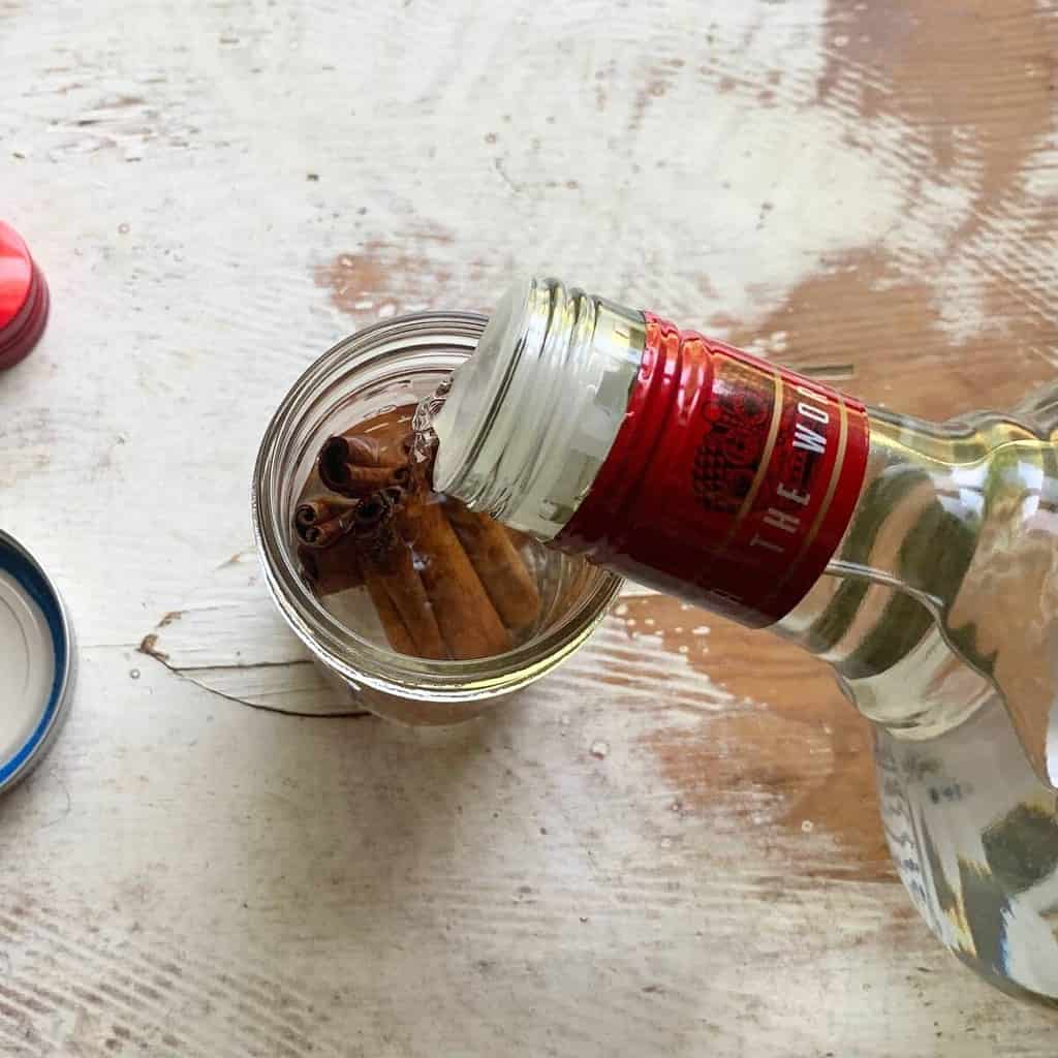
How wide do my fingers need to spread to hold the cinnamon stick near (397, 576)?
About 1.2 centimeters.
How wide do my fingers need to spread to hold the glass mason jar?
About 8.5 centimeters.
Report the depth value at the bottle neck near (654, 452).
About 28.5 centimeters.
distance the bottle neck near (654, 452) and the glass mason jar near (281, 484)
About 11.4 centimeters.
